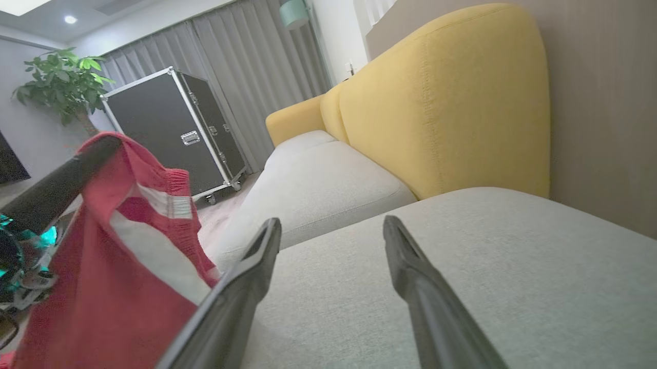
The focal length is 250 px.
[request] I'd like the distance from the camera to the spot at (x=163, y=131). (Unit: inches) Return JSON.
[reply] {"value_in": 91}
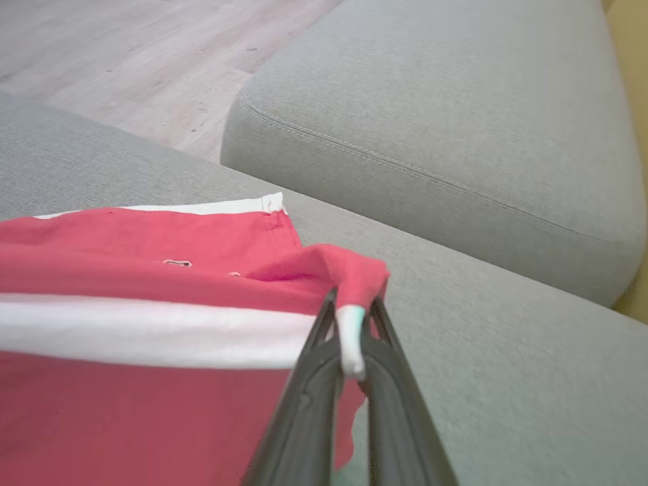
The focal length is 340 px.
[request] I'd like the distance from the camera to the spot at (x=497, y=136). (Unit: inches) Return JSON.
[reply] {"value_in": 16}
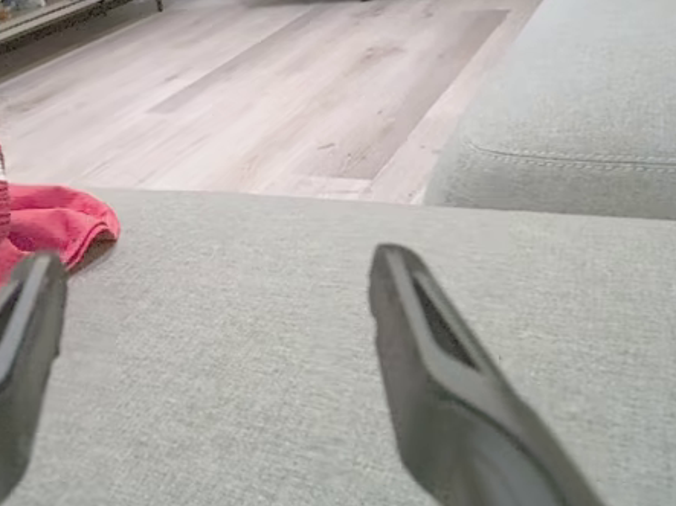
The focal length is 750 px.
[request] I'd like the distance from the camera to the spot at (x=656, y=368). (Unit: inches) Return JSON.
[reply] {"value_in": 12}
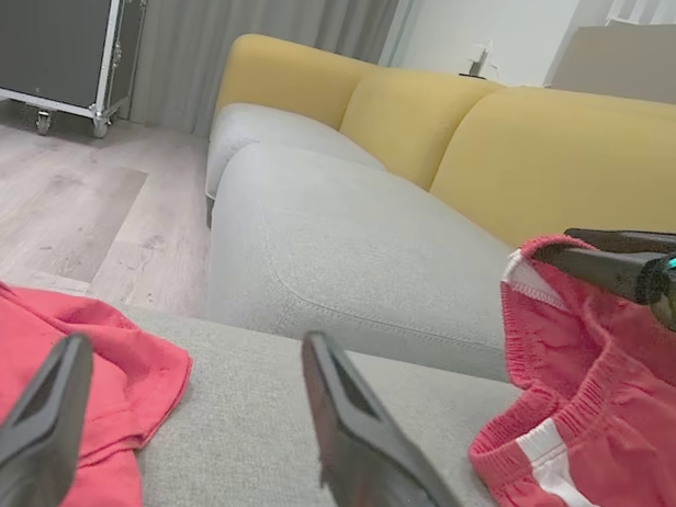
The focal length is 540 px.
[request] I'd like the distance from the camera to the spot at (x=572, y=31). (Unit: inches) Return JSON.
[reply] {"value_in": 74}
